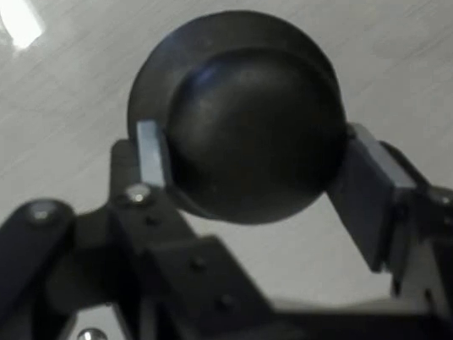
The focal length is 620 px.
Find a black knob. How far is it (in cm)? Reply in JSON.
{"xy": [236, 86], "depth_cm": 15.6}
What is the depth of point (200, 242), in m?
0.104
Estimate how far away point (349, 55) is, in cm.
39.5
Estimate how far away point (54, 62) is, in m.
0.405
